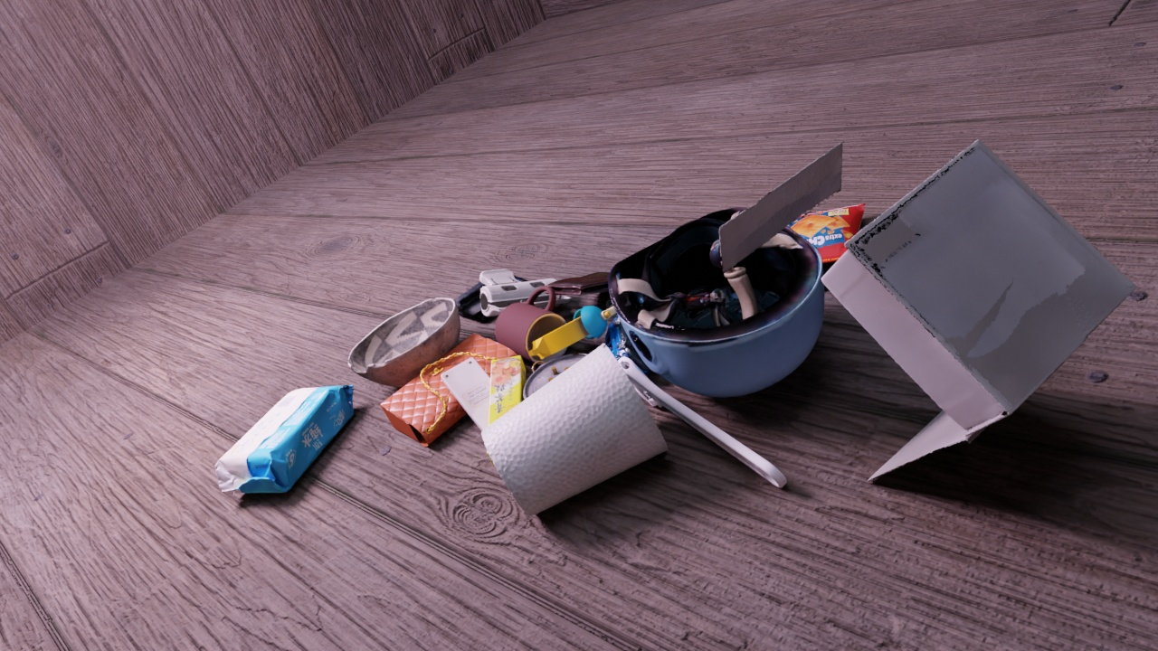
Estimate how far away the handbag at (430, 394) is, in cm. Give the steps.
Endpoints: (397, 430), (502, 344)
True size: about 18.5 cm
Size in the image = sqrt((502 - 397)^2 + (430 - 344)^2) = 136 px
Focal length: about 830 px
Depth = focal length * true size / size in the image = 830 * 18.5 / 136 = 112.9 cm
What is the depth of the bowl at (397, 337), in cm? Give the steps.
Endpoints: (357, 374), (455, 301)
True size: about 18.2 cm
Size in the image = sqrt((455 - 357)^2 + (374 - 301)^2) = 122 px
Depth = focal length * true size / size in the image = 830 * 18.2 / 122 = 123.8 cm
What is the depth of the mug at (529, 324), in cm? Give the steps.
Endpoints: (553, 288), (500, 343)
True size: about 10.6 cm
Size in the image = sqrt((553 - 500)^2 + (343 - 288)^2) = 76 px
Depth = focal length * true size / size in the image = 830 * 10.6 / 76 = 115.8 cm
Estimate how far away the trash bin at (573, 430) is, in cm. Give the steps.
Endpoints: (500, 478), (641, 396)
True size: about 17.3 cm
Size in the image = sqrt((641 - 500)^2 + (478 - 396)^2) = 163 px
Depth = focal length * true size / size in the image = 830 * 17.3 / 163 = 88.1 cm
